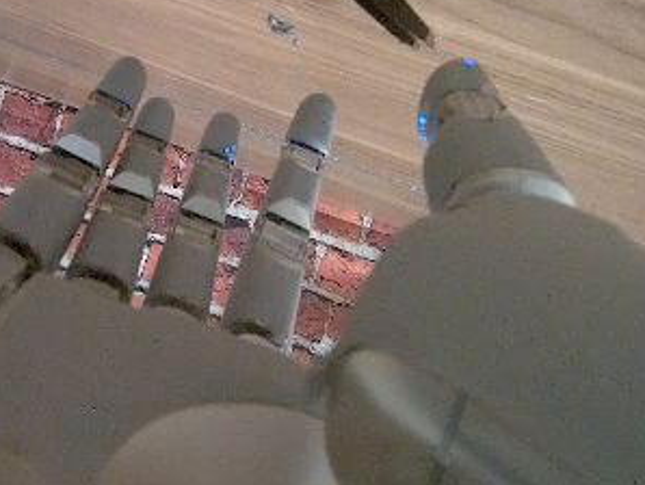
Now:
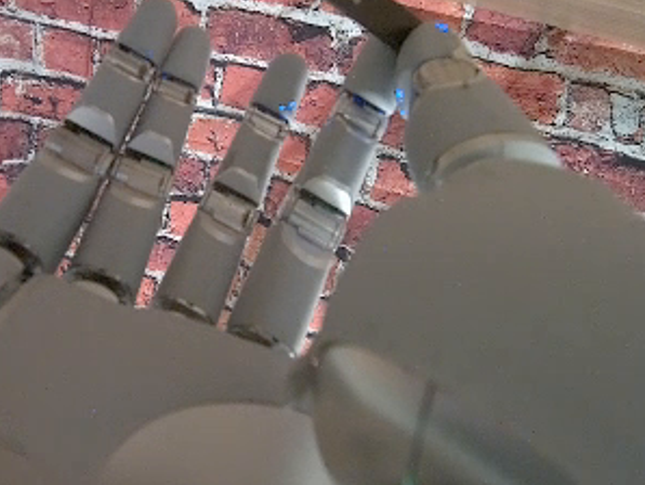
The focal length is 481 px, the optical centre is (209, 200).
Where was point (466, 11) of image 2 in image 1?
[365, 221]
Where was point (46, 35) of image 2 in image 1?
out of view
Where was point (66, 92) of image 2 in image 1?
out of view
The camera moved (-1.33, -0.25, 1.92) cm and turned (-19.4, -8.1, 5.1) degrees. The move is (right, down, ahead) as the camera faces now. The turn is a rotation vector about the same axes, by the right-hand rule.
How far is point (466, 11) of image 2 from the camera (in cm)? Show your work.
In image 1: (365, 221)
Lens distortion: small, but non-square pixels can throw off triangulation
Depth by eye ≈ 60.1 cm
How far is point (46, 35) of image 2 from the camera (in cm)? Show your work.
In image 1: out of view, so can't triangulate
Depth by eye ≈ 70.2 cm
